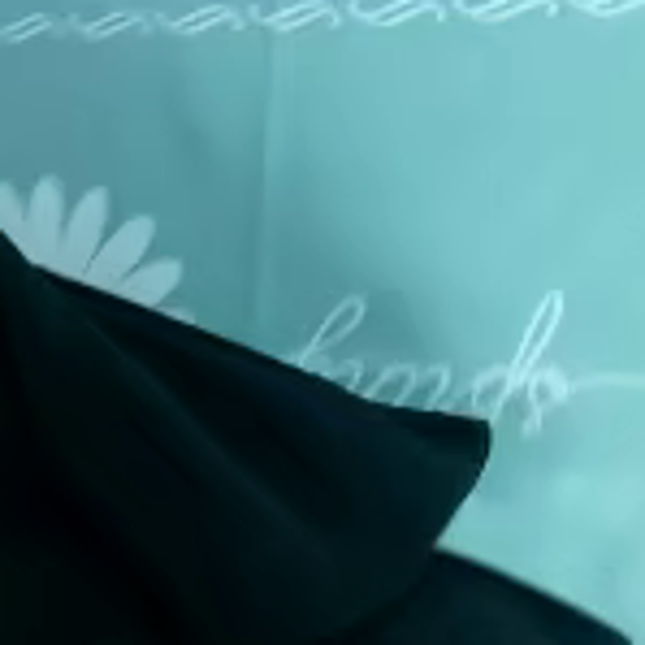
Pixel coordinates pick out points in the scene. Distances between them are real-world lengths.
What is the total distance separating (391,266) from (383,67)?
6.9 centimetres

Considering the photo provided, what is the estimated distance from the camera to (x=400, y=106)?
36.1cm

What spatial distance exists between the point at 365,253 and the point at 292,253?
27 mm

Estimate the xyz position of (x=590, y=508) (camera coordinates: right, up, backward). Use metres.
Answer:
(0.091, -0.064, -0.349)

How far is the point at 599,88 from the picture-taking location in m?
0.35

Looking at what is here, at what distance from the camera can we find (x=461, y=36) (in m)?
0.36

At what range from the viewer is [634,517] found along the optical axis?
34.7 centimetres

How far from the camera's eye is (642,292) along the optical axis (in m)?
0.35

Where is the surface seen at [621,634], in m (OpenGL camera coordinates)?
(0.102, -0.107, -0.348)

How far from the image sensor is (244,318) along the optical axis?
0.37m

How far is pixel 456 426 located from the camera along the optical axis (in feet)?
1.16

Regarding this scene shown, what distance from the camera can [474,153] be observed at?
0.36 meters

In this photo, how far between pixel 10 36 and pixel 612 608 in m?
0.31

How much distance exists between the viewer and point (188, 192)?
0.38 meters

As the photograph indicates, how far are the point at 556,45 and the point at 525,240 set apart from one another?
0.06m

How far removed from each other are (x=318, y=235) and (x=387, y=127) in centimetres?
4.4

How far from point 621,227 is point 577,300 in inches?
1.07

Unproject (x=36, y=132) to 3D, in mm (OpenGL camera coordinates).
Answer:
(-113, 76, -390)
